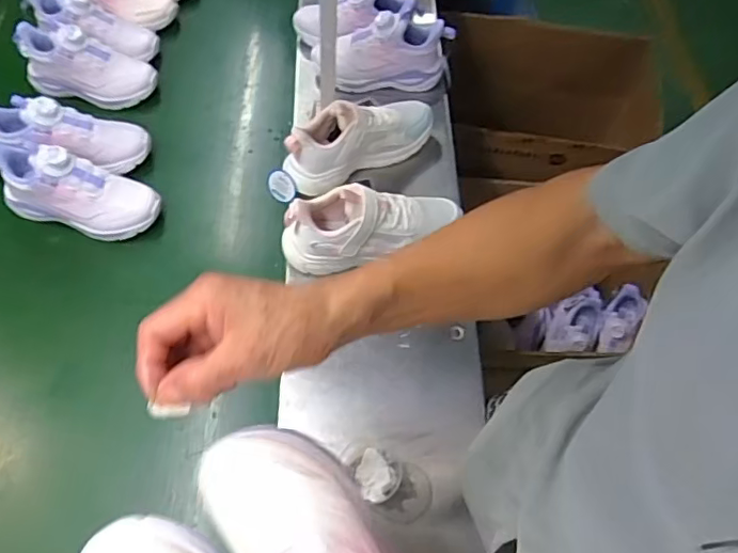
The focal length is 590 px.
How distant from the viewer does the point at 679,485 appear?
0.288 m

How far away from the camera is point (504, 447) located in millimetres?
531

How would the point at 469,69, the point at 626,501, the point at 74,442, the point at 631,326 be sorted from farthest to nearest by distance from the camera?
the point at 469,69 > the point at 631,326 > the point at 74,442 > the point at 626,501

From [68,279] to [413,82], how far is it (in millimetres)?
603

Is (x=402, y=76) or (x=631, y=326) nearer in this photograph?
(x=402, y=76)

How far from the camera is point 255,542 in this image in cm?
35.9

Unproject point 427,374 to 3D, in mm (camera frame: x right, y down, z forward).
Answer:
(70, 118, 724)

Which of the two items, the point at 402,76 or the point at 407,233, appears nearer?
the point at 407,233

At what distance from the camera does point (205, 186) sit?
0.861 meters

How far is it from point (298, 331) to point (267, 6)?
44.11 inches

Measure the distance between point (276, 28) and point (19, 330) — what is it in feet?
2.665

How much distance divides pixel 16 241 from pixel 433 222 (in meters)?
0.616

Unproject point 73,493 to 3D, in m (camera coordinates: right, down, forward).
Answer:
(-0.353, 0.259, 0.681)

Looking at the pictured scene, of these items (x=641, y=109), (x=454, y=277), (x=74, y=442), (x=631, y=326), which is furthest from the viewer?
(x=641, y=109)

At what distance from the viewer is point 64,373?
2.401 feet

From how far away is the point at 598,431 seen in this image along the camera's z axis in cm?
37.2

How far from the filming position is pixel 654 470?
30.7 centimetres

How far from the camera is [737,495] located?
257mm

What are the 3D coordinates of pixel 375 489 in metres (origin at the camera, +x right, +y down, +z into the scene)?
(0.006, 0.222, 0.621)

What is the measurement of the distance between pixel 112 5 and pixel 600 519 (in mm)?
1085

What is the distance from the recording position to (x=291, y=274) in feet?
2.546

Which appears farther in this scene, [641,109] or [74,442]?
[641,109]

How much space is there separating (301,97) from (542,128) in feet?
2.900
